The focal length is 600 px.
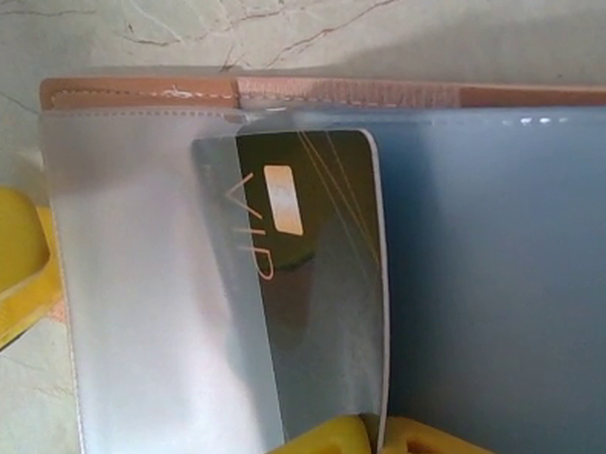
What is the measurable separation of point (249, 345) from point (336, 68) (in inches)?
2.13

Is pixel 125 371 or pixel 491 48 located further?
pixel 125 371

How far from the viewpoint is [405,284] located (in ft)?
0.296

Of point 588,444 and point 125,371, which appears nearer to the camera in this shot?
point 588,444

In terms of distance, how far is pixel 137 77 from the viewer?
123 mm

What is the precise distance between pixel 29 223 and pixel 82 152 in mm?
25

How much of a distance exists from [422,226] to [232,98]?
0.045m

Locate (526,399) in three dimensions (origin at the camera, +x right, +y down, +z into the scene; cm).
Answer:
(3.2, 2.5, 8.3)

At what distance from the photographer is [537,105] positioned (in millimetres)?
79

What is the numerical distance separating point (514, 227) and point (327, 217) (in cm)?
2.7

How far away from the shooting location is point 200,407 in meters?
0.130

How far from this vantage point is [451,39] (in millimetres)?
83

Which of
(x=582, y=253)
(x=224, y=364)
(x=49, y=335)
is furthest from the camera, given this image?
(x=49, y=335)

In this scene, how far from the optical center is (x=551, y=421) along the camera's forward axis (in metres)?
0.082

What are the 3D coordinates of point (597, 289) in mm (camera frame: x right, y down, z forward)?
(38, 8, 74)

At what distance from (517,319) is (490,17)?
0.042m

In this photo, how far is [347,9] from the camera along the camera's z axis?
92 millimetres

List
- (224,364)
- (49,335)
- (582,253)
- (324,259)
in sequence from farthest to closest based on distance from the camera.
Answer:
1. (49,335)
2. (224,364)
3. (324,259)
4. (582,253)

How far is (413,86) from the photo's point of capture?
3.50 inches

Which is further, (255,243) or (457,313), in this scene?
(255,243)

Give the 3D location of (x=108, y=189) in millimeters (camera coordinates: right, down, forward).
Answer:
(-40, -8, 130)

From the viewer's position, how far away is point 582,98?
0.075 meters

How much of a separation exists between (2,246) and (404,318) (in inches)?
2.67
